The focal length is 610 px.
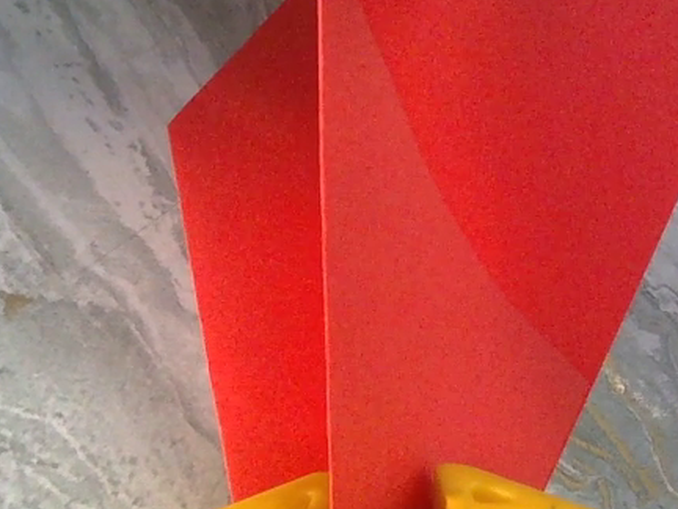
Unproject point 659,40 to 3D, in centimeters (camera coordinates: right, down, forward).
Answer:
(6.6, -4.4, 12.1)

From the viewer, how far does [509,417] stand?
10.1 cm

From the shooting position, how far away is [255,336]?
0.357ft

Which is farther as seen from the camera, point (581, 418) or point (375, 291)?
point (581, 418)

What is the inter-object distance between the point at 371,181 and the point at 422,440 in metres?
0.04

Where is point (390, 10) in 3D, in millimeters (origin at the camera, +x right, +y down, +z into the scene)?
(7, -31, 78)

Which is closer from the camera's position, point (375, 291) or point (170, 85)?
point (375, 291)

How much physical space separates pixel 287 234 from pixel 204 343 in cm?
2.4

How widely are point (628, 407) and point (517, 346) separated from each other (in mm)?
36

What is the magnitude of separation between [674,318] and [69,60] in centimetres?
13.4

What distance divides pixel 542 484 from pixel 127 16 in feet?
0.40

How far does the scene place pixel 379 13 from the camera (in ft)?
0.25

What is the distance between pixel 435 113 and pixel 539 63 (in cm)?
2.5

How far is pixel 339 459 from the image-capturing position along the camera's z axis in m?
0.08

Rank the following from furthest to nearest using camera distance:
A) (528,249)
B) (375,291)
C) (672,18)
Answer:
(672,18) > (528,249) > (375,291)

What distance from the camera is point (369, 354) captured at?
0.266ft

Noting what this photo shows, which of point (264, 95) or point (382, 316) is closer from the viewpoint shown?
point (382, 316)

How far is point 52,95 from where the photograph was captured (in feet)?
0.39

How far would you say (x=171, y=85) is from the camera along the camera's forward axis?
0.404 ft

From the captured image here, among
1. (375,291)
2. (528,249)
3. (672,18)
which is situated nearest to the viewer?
(375,291)

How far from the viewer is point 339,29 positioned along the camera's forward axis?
0.241ft

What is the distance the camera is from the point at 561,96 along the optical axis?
0.10 m

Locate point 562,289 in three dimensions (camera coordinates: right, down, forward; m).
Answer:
(0.041, 0.007, 0.110)
